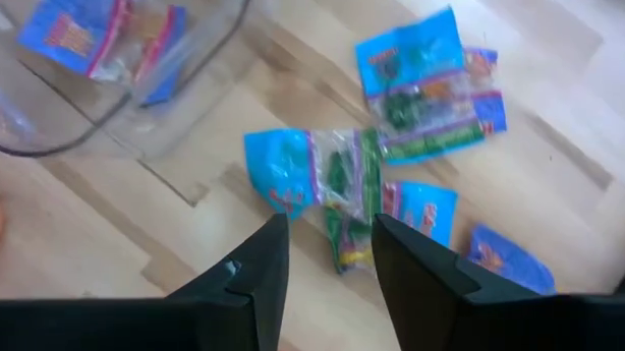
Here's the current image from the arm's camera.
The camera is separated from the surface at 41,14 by 8.4in.
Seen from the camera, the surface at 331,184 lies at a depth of 9.1in.
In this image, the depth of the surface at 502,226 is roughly 9.8in.
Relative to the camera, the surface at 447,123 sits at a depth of 9.3in.
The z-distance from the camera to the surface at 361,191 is 9.1in.
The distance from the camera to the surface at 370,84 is 9.6in.
